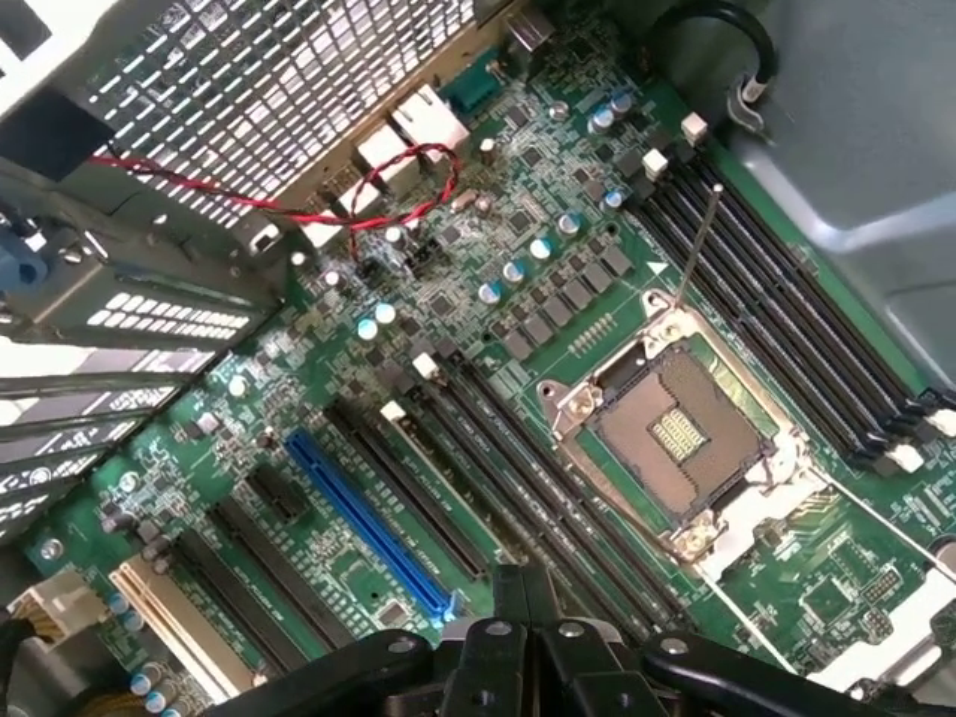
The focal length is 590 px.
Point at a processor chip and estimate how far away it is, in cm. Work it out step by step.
Pixel: (672, 426)
Edge pixels: (632, 380), (727, 492)
Size in pixels = √((727 − 632)² + (492 − 380)²) = 147 px
Real size ≈ 5.9 cm
Depth = focal length × real size / size in pixels = 590 × 5.9 / 147 = 23.7 cm
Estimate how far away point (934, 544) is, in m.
0.24
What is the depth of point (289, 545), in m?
0.24
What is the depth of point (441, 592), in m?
0.23
